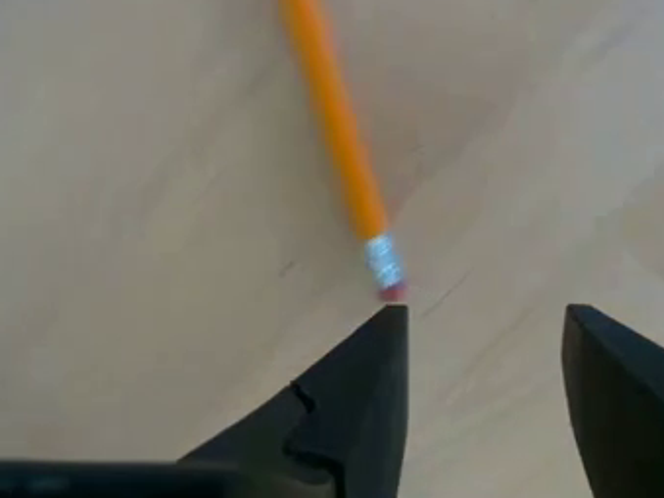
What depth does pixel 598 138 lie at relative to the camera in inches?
6.57

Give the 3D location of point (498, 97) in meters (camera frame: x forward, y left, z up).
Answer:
(0.161, -0.044, 0.040)

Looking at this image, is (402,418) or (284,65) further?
(284,65)

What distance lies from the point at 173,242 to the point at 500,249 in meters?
0.088

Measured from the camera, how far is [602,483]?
0.082m

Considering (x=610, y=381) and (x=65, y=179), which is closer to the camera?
(x=610, y=381)

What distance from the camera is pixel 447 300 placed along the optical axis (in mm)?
179

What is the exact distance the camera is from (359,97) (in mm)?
159

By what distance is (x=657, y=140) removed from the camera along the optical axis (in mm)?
168

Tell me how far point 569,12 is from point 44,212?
140 millimetres

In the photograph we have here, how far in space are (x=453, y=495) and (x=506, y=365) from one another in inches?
1.87

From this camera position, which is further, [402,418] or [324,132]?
[324,132]

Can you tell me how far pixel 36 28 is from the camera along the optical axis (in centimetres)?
14.9

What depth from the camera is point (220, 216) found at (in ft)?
0.545

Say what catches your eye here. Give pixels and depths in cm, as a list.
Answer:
- orange pencil [322, 81]: 15.4 cm

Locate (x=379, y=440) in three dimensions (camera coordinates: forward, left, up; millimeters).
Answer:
(79, -6, -23)

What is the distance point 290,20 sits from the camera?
15.1 centimetres

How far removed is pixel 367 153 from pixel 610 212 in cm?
7.3
